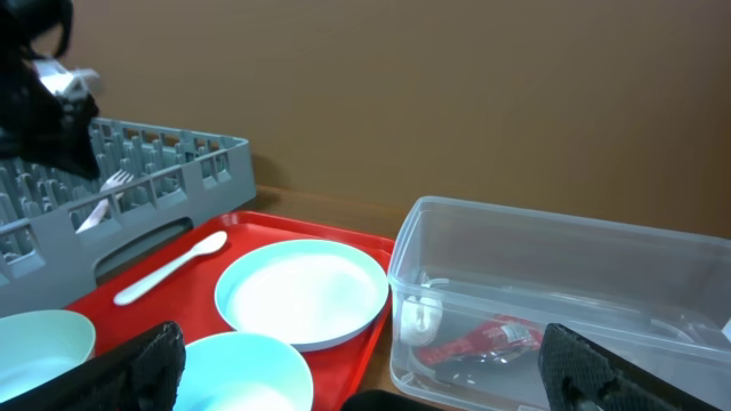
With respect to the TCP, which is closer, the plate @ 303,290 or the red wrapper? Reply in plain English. Between the plate @ 303,290 and the red wrapper, the closer to the fingers is the red wrapper.
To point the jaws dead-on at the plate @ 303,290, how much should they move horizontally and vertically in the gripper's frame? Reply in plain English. The sideways and vertical offset from the gripper's axis to the plate @ 303,290 is 68 mm left and 191 mm down.
